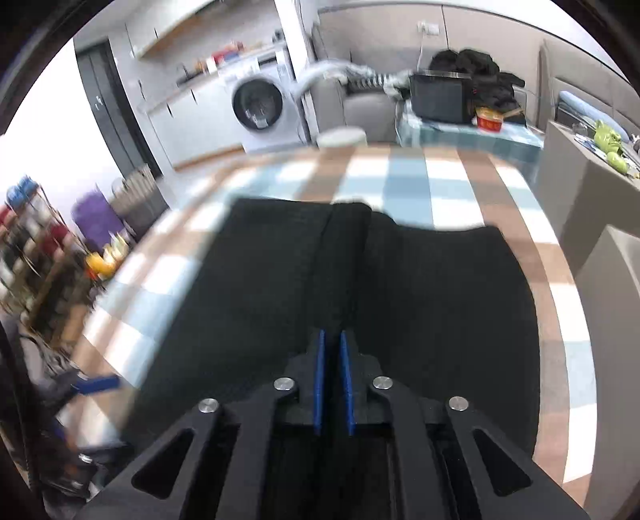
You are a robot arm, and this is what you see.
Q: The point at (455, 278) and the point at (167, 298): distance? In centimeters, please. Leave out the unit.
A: 30.4
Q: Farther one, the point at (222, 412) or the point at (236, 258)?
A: point at (236, 258)
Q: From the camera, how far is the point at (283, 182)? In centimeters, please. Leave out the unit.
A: 38.1
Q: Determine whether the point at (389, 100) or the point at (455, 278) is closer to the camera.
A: point at (455, 278)
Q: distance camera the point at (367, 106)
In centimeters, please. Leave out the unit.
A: 121.4
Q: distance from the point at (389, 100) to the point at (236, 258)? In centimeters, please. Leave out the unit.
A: 144.5
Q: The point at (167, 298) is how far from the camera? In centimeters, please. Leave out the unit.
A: 25.3
